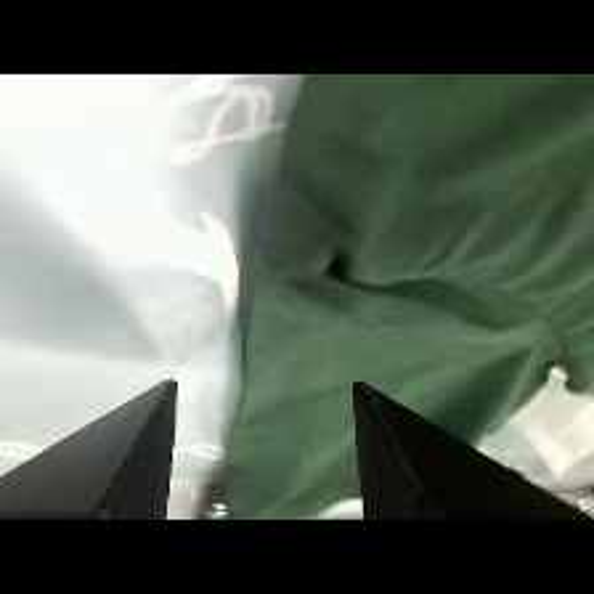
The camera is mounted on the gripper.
How far is the surface at (221, 139) located from the surface at (208, 486)?
[1] 10.4 centimeters
[2] 17.3 centimeters
[3] 3.7 centimeters
[4] 6.2 centimeters
=> 2
From the camera's point of view, is the surface at (324, 144) or the surface at (208, 486) farther away?
[1] the surface at (208, 486)
[2] the surface at (324, 144)
=> 1
What depth would a depth sensor at the camera report for the surface at (430, 359)?
[1] 9.7 centimeters
[2] 26.0 centimeters
[3] 15.9 centimeters
[4] 5.9 centimeters
=> 2
Which object, the surface at (579, 234) or the surface at (221, 139), has more distance to the camera?
[1] the surface at (221, 139)
[2] the surface at (579, 234)
=> 2
Taking 20 centimeters as the threshold, is the surface at (237, 499) beyond it from the camera?
[1] Yes
[2] No
=> 1
